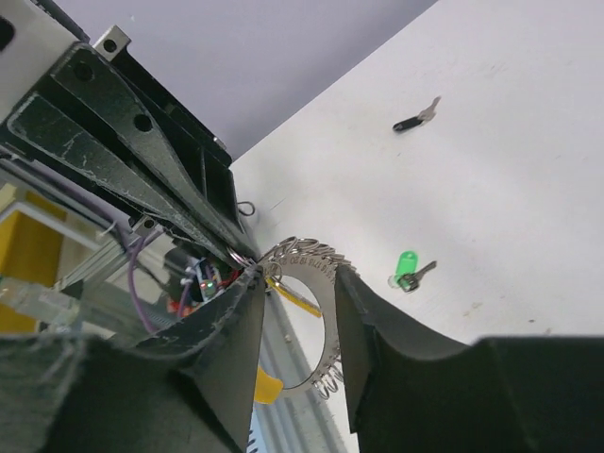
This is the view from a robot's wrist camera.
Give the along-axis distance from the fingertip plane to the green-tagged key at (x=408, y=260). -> about 18.4 centimeters
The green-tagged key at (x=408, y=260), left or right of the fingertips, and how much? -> 13.3 centimeters right
